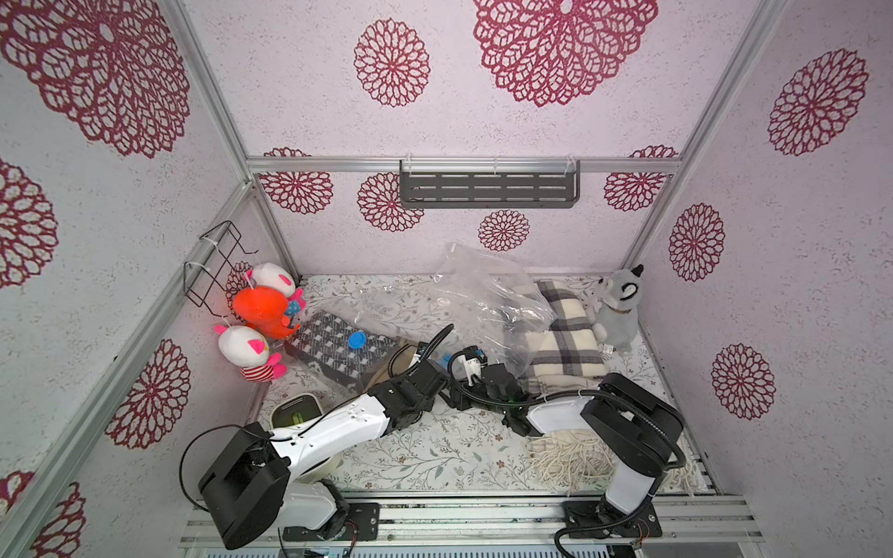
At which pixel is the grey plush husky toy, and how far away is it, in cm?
(609, 320), 98.7 cm
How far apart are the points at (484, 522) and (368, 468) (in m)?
0.292
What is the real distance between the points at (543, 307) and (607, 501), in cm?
44.6
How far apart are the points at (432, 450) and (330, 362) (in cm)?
35.6
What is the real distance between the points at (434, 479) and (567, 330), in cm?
56.4
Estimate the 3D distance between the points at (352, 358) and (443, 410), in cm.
28.4
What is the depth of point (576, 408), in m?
0.562
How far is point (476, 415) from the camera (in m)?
0.914
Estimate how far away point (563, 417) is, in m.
0.602
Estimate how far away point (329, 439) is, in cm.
49.0
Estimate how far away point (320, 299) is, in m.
1.170
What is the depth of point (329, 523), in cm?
64.0
